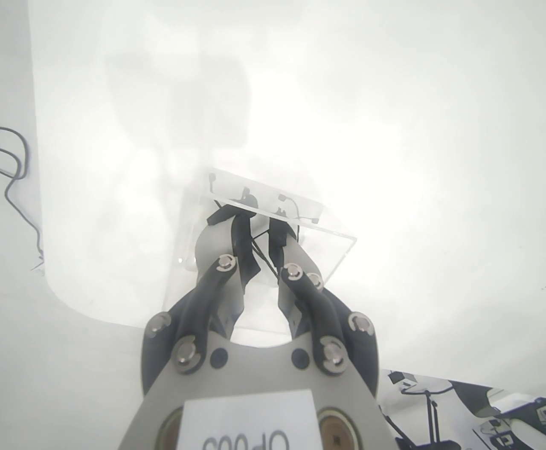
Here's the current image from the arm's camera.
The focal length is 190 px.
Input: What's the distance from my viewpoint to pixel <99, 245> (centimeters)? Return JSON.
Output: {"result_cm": 14.4}
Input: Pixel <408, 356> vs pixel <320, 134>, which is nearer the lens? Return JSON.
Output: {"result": "pixel <320, 134>"}
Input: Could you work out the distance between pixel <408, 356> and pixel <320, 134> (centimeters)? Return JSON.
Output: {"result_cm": 34.3}
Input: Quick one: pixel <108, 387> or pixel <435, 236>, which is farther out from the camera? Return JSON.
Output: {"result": "pixel <108, 387>"}
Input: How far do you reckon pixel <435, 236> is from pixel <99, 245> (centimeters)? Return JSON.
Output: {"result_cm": 27.7}
